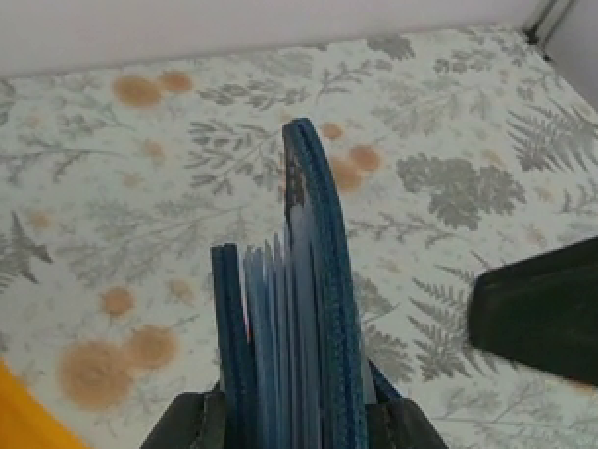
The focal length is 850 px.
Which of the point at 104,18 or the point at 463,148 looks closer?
the point at 104,18

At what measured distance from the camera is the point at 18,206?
577 mm

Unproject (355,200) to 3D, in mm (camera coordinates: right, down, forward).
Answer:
(46, -20, 699)

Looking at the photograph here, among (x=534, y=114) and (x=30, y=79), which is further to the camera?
(x=534, y=114)

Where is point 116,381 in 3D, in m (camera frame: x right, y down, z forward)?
(-0.110, 0.093, 0.519)

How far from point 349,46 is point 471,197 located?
0.21 metres

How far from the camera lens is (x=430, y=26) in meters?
0.92

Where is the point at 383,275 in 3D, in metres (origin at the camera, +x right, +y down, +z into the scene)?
(0.063, 0.037, 0.654)

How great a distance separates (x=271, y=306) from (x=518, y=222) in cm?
68.3

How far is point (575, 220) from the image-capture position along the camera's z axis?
30.80 inches

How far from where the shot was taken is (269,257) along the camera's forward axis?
0.10 m

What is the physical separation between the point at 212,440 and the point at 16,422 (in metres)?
0.36

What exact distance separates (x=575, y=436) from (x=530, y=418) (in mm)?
35

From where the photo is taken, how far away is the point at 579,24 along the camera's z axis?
999mm

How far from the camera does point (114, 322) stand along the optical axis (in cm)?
54.5

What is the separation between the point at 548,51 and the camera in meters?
1.04

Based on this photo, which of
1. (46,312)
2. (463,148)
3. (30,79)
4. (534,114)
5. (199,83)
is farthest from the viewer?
(534,114)

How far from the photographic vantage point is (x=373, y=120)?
777mm

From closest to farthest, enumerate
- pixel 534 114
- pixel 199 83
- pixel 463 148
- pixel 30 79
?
pixel 30 79, pixel 199 83, pixel 463 148, pixel 534 114

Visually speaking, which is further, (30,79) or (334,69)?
(334,69)

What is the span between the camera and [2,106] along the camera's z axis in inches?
24.83

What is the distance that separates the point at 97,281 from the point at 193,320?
0.223 ft

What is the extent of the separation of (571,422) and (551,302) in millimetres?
525
